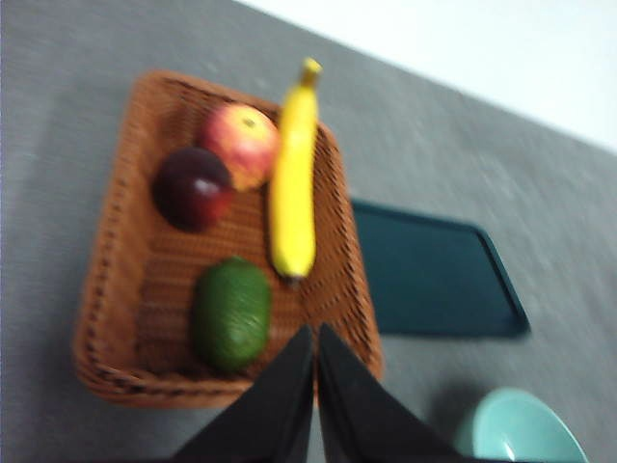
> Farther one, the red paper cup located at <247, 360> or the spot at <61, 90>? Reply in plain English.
I can't see the red paper cup here.
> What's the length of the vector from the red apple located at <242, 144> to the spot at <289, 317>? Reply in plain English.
The spot at <289, 317> lies at a distance from the red apple located at <242, 144> of about 150 mm.
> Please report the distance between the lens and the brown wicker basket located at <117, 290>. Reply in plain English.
The brown wicker basket located at <117, 290> appears at a camera distance of 270 mm.
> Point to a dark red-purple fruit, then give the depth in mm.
<191, 188>, 328 mm
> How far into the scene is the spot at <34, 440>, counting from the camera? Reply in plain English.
The picture puts the spot at <34, 440> at a depth of 247 mm.
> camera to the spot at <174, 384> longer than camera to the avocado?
No
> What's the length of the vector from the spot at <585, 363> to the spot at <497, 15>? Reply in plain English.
The straight-line distance between the spot at <585, 363> and the spot at <497, 15> is 559 mm.
